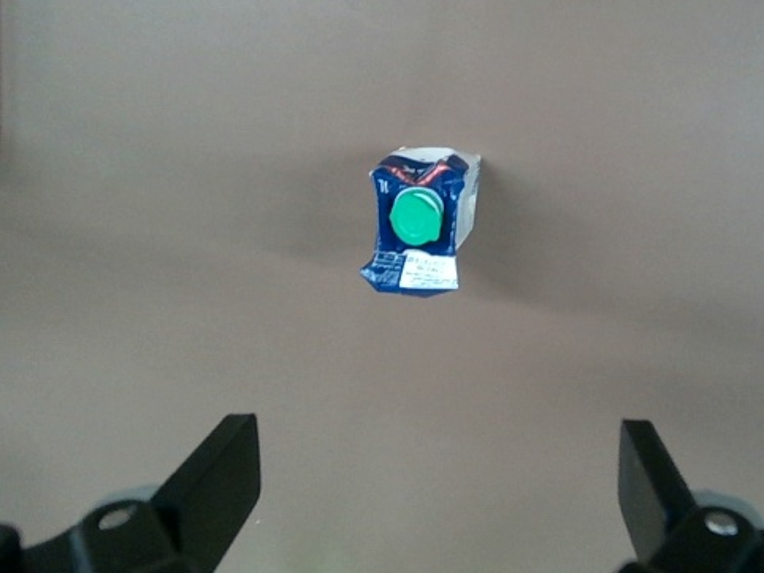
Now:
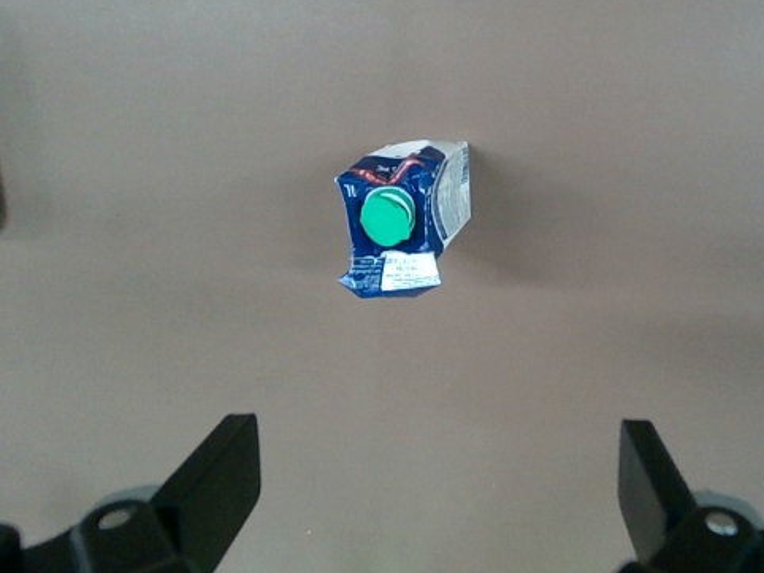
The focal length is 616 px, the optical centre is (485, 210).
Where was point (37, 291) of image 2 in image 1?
[15, 240]
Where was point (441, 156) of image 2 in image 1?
[465, 166]
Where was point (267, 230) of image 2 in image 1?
[267, 213]
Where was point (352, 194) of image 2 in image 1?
[385, 190]
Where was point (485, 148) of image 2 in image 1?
[497, 165]
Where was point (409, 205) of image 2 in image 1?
[439, 208]
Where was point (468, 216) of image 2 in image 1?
[471, 227]
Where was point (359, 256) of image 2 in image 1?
[383, 250]
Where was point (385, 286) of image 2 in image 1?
[404, 283]
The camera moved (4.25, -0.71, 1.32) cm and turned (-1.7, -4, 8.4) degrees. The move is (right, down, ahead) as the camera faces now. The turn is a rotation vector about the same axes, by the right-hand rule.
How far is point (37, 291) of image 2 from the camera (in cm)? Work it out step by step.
Match in image 1: (15, 240)
Lens distortion: small
With the camera's turn undone = (15, 240) rotated by (1.7, 4, -8.4) degrees = (88, 283)
Parallax in x = 88 - 37 = 51 px
Pixels from centre = 88 - 485 = -397 px
Depth = (focal length * move right - pixels from centre * move ahead) / parallax = (616 * 4.25 - (-397) * 1.32) / 51 = (2618 - (-524.04)) / 51 = 3142.04 / 51 = 61.6 cm
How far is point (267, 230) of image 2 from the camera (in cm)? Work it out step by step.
Match in image 1: (267, 213)
Lens distortion: small
With the camera's turn undone = (267, 213) rotated by (1.7, 4, -8.4) degrees = (316, 223)
Parallax in x = 316 - 267 = 49 px
Pixels from centre = 316 - 485 = -169 px
Depth = (focal length * move right - pixels from centre * move ahead) / parallax = (616 * 4.25 - (-169) * 1.32) / 49 = (2618 - (-223.08)) / 49 = 2841.08 / 49 = 58.0 cm
